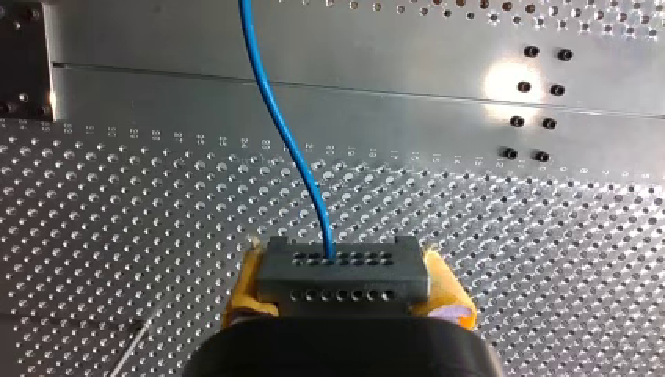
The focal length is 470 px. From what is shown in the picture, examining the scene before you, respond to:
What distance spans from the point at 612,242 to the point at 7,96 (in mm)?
583

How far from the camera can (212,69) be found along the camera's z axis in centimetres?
41.5

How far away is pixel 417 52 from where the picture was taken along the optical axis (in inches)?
16.24

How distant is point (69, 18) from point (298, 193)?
9.70 inches

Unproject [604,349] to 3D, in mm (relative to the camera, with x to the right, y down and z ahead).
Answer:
(290, 159, 509)

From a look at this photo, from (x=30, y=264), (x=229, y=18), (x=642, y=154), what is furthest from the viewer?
(x=30, y=264)

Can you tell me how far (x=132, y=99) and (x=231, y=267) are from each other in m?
0.182

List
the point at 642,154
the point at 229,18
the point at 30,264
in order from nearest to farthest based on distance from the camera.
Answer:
the point at 229,18 → the point at 642,154 → the point at 30,264

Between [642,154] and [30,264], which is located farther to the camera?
[30,264]

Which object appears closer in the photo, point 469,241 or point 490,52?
point 490,52

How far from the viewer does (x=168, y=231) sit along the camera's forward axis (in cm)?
46.4

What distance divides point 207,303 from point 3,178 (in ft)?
0.736

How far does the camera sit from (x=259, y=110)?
1.401 feet

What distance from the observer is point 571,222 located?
1.519ft

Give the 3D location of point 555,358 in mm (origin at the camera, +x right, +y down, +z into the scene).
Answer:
(239, 169, 512)

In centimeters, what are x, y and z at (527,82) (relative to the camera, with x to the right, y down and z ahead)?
(17.0, -10.5, 41.8)

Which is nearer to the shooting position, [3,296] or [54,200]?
[54,200]

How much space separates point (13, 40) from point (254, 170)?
0.231 meters

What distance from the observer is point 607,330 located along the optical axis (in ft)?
1.645

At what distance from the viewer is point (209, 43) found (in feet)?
1.341

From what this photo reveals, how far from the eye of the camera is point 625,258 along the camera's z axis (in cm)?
47.6

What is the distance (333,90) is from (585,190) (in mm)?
259

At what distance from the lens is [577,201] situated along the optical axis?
0.457 m
